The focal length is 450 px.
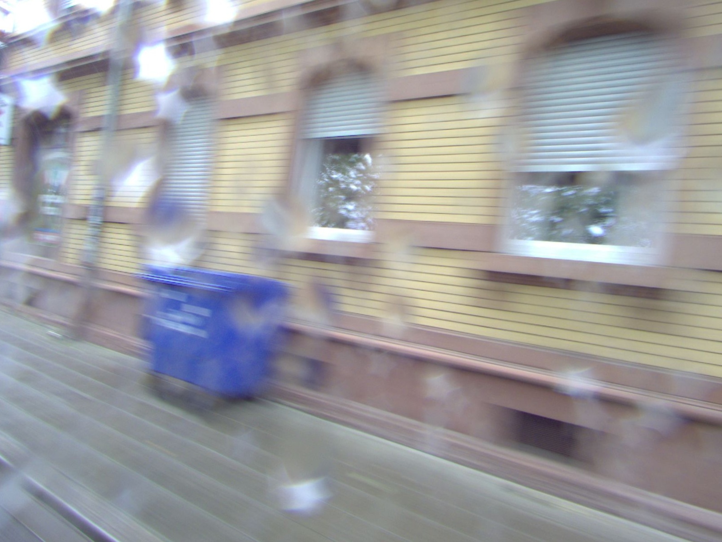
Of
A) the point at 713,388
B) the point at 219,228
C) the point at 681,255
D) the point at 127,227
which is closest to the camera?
the point at 713,388

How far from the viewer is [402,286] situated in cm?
427

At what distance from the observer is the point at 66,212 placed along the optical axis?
737cm

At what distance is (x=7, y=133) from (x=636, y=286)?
7.08 m

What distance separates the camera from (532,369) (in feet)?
11.6

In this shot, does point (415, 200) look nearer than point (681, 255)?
No

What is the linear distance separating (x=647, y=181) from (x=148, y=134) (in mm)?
6299

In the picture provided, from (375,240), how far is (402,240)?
30 cm

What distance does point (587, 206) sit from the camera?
7.54m

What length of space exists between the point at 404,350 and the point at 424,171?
1.63 metres

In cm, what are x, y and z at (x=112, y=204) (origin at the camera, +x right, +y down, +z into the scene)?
(-384, -98, 690)

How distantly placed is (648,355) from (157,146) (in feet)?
20.8

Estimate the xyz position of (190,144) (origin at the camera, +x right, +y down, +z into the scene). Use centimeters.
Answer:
(-241, -171, 633)

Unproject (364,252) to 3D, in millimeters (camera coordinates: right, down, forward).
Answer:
(38, -170, 4391)

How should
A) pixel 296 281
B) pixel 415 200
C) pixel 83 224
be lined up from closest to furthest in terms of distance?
pixel 415 200 → pixel 296 281 → pixel 83 224

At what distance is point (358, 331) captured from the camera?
174 inches

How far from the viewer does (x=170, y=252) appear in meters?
6.04

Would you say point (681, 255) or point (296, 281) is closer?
point (681, 255)

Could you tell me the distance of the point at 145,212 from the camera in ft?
21.0

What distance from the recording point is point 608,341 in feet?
11.0

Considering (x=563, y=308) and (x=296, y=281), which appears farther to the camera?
(x=296, y=281)

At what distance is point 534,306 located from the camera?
365cm

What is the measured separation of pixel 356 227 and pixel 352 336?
1.31 meters
